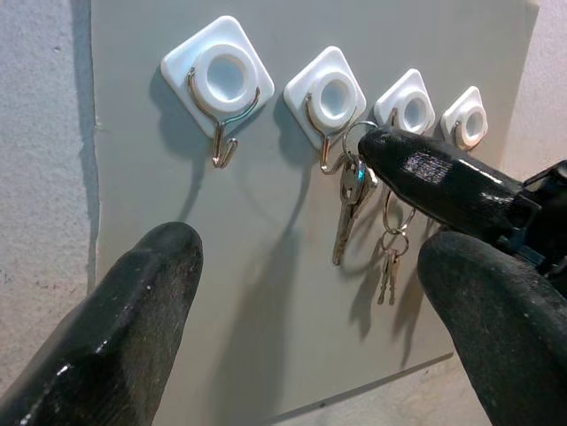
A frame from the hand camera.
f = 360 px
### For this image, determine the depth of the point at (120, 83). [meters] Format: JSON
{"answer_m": 0.153}

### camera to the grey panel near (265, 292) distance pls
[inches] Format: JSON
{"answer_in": 8.5}

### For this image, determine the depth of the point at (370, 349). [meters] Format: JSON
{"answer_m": 0.277}

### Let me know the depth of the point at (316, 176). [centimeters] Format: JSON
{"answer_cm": 21.3}

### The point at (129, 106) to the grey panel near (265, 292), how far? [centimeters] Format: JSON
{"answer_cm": 12.4}

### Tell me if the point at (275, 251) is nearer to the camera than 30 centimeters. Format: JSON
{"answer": true}

